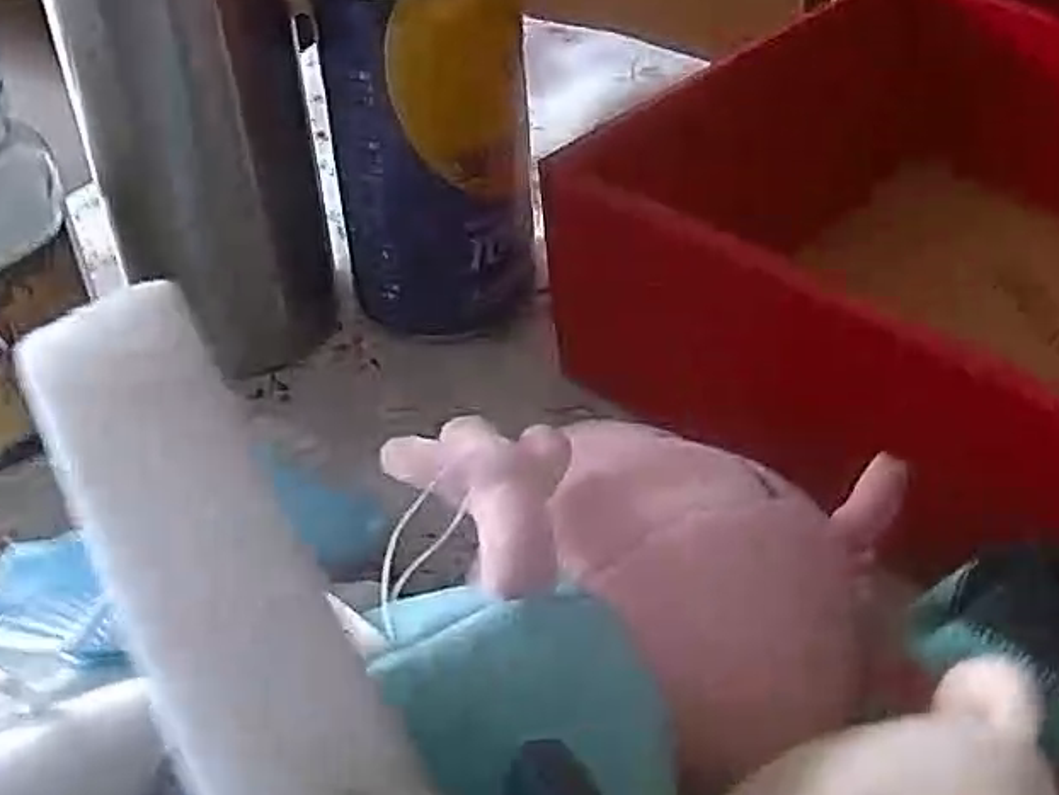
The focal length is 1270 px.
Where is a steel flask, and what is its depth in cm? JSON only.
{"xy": [171, 22], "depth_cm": 29.6}
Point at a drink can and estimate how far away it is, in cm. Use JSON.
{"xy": [426, 125], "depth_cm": 31.6}
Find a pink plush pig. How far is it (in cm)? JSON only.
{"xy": [681, 584], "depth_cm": 20.2}
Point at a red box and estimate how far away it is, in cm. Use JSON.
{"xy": [698, 244], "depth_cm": 27.7}
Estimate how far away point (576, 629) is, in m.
0.187
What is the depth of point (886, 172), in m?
0.397
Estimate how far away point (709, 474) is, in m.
0.222
